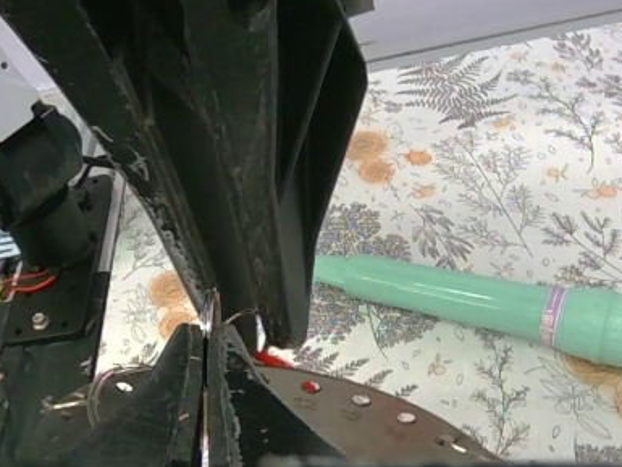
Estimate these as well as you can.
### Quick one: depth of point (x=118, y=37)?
143 millimetres

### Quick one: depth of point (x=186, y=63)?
149 millimetres

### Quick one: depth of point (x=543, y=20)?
832 millimetres

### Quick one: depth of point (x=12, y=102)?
473 millimetres

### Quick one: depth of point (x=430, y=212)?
575 millimetres

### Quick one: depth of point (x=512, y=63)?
707 millimetres

